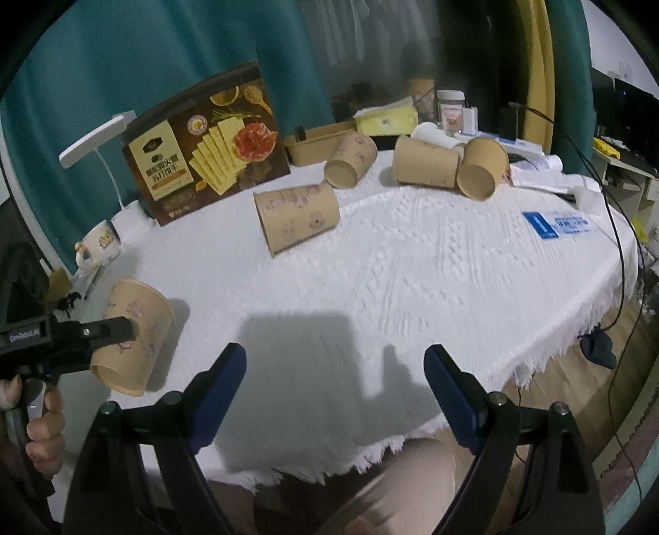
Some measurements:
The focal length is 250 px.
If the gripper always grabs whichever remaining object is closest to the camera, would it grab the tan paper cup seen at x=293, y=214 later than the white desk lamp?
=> No
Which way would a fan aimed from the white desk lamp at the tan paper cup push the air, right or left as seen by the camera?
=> Right
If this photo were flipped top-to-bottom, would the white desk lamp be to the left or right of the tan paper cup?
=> Left
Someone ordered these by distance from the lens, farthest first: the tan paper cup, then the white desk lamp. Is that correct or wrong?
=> Wrong
